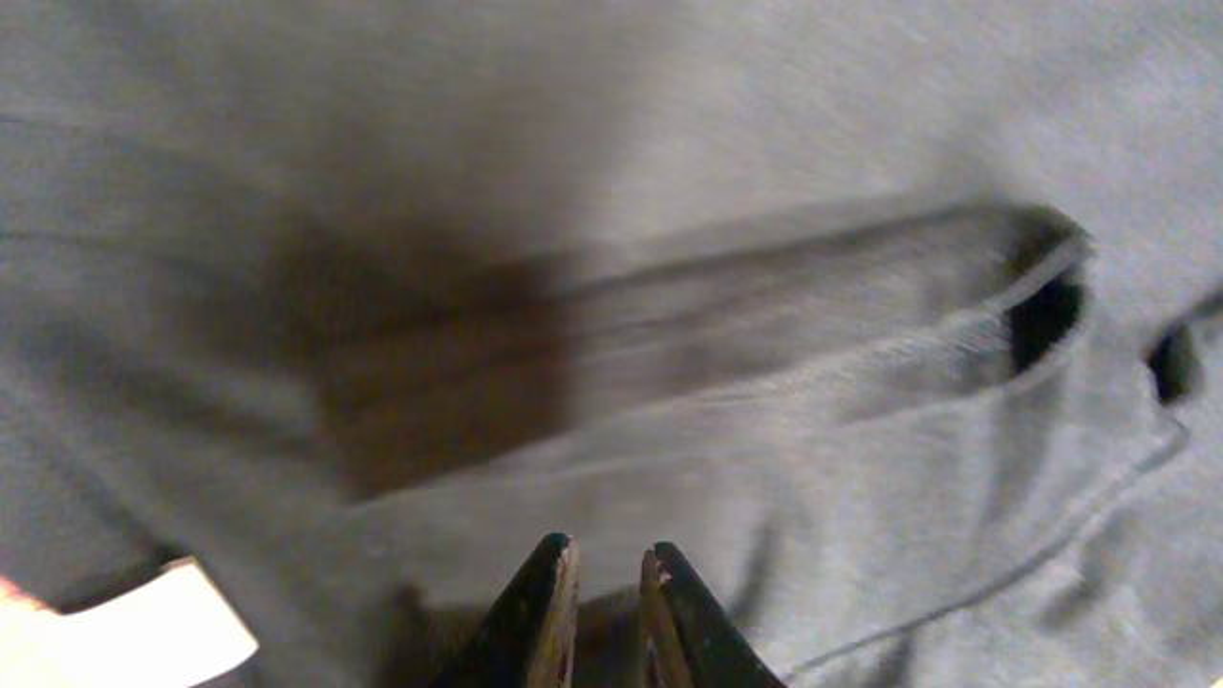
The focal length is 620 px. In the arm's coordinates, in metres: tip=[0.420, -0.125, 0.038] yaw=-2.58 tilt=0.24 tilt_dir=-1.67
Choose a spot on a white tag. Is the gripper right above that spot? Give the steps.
White tag: at (159, 639)
Where the gripper would land: (582, 445)
Offset right in the picture ≈ -0.094 m
Offset up in the picture ≈ -0.042 m
Picture right, in the arm's axes = (cos(yaw), sin(yaw)) = (cos(-2.58), sin(-2.58)) = (-0.846, -0.533)
Picture up, in the arm's axes = (-sin(yaw), cos(yaw)) = (0.533, -0.846)
Move = offset right * picture right + offset up * picture up = -0.094 * (-0.846, -0.533) + (-0.042) * (0.533, -0.846) = (0.057, 0.086) m
Target = tip + move = (0.420, -0.125) + (0.057, 0.086) = (0.477, -0.039) m
Length of the move = sqrt(0.057^2 + 0.086^2) = 0.103 m
Lined up (within 0.02 m)? 0.103 >= 0.02, so no
